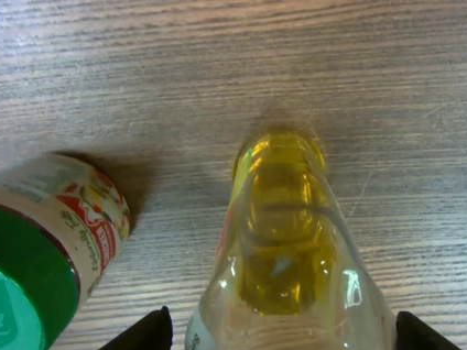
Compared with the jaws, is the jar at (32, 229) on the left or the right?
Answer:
Left.
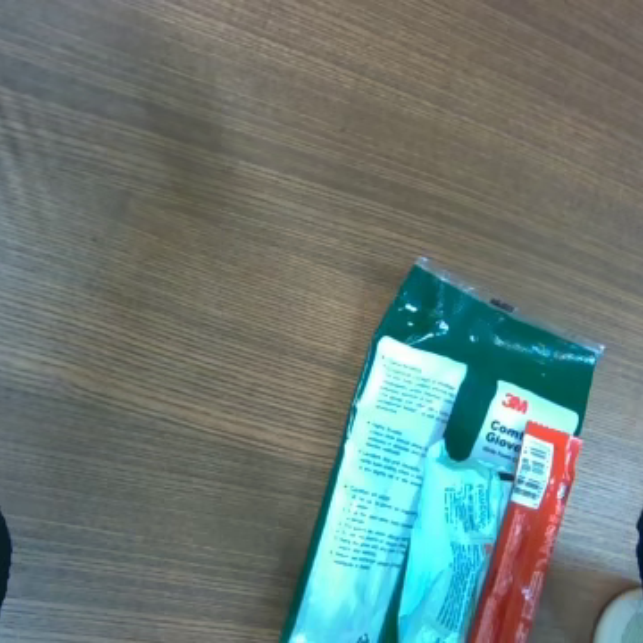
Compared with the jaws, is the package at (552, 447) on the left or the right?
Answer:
Right.
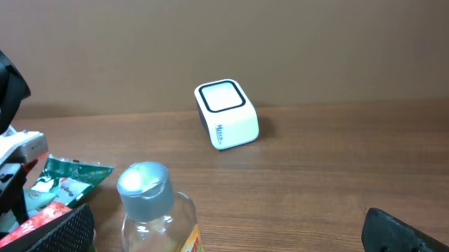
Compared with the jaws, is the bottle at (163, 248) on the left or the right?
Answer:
Left.
